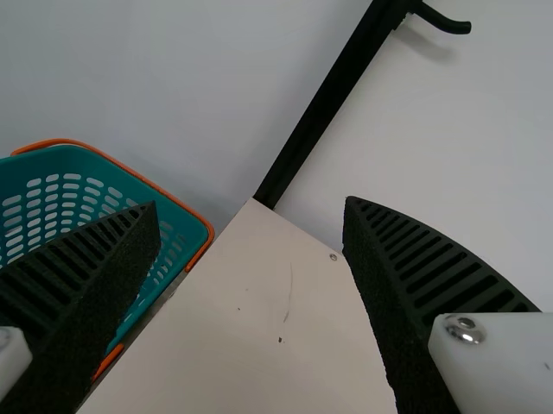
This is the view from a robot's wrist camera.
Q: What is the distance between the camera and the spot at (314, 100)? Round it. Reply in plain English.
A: From the lens, the spot at (314, 100) is about 49 centimeters away.
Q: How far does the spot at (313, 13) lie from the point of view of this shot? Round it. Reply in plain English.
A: The spot at (313, 13) has a depth from the camera of 49 centimeters.
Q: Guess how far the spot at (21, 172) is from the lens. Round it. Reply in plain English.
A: From the look of it, the spot at (21, 172) is 45 centimeters from the camera.
